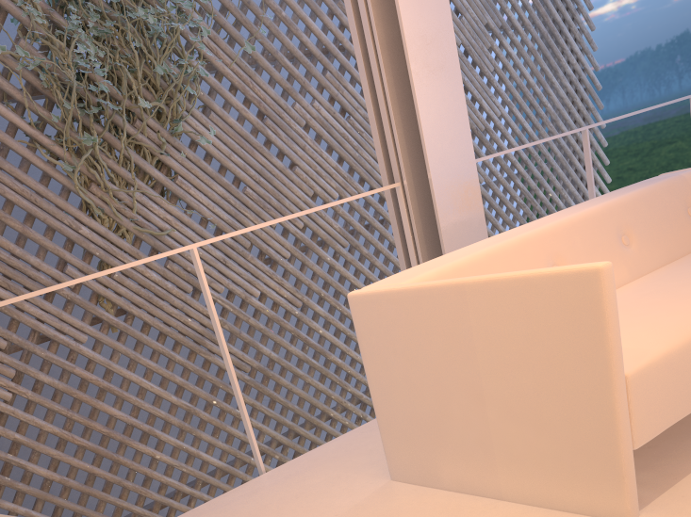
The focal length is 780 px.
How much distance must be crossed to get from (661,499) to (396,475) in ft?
1.57

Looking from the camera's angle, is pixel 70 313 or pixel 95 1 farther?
pixel 95 1

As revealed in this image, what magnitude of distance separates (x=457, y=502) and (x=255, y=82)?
271cm

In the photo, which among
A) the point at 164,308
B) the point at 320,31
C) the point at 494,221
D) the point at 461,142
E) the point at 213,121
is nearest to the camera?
the point at 461,142

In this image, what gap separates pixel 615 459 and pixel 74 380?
378 cm

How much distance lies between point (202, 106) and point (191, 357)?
98cm

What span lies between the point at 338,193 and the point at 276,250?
0.49 metres

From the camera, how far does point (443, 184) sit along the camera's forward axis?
1903mm

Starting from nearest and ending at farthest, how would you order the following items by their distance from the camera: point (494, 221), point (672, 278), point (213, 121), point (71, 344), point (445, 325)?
point (445, 325)
point (672, 278)
point (71, 344)
point (213, 121)
point (494, 221)

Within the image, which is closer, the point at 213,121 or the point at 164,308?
the point at 164,308

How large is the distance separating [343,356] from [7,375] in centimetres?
168

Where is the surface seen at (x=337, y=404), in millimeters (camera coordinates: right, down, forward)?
(-35, 693, 3836)

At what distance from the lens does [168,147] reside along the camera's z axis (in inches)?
129

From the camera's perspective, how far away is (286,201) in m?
3.67

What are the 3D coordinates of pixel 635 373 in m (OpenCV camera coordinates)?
(0.38, 0.15, 1.04)

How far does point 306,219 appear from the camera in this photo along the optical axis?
12.3ft

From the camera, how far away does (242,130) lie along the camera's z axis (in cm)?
355

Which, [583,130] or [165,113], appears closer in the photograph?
[583,130]

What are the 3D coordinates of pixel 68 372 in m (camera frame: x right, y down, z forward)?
(-1.03, 0.40, 2.88)

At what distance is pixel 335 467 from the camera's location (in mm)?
1553

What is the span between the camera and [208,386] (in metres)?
4.79

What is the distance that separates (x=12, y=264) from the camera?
9.06ft

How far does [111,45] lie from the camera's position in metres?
3.20
